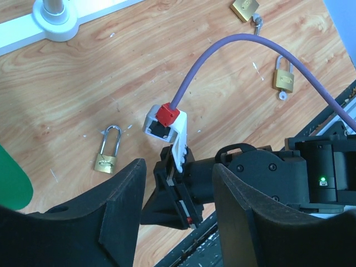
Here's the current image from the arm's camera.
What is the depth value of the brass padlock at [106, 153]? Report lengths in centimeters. 37.3 centimetres
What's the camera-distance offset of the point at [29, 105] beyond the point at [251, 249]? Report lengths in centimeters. 27.3 centimetres
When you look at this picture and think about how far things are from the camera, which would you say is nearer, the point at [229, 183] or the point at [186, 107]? the point at [229, 183]
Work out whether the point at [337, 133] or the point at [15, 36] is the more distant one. the point at [337, 133]
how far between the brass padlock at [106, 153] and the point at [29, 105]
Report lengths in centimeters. 12.7 centimetres
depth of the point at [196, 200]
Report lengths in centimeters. 29.0 centimetres
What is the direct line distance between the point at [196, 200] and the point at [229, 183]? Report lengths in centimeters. 19.8 centimetres
